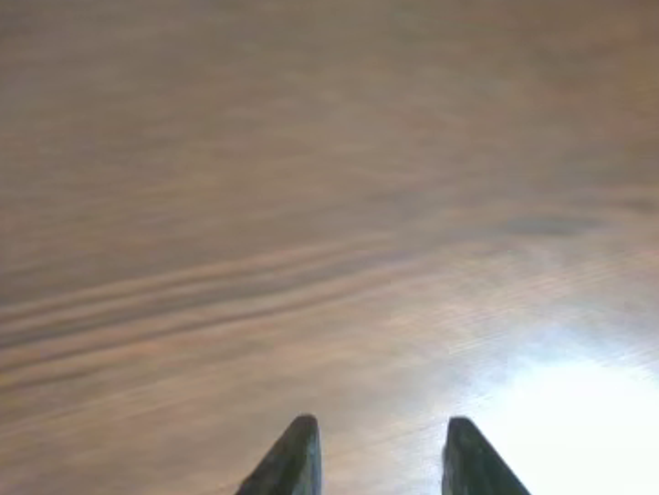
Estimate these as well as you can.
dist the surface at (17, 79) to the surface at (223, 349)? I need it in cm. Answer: Just about 15.0 centimeters.
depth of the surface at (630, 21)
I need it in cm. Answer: Maybe 30.4 centimeters.
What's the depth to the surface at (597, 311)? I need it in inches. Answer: 11.8 inches, roughly.
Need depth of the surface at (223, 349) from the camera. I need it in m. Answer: It's roughly 0.279 meters from the lens.
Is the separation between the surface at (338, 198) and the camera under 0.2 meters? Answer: nope
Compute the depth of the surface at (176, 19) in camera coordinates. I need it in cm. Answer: It's roughly 27.8 centimeters from the lens.
